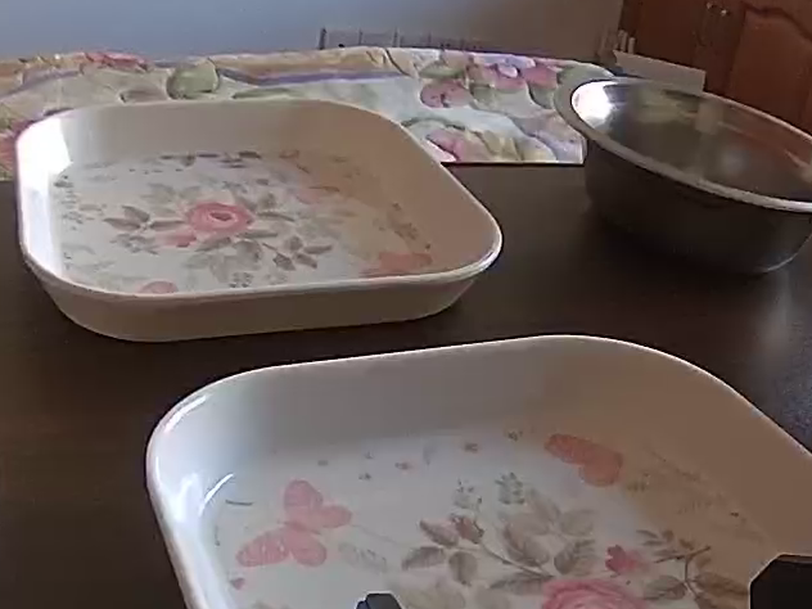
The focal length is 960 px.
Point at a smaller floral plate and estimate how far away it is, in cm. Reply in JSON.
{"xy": [165, 220], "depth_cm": 31.8}
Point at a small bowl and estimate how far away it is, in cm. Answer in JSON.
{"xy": [736, 220], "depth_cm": 30.2}
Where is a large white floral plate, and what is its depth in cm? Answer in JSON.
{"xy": [572, 505], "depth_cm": 20.2}
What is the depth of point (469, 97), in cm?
128.9
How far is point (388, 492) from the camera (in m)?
0.20
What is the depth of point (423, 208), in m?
0.33
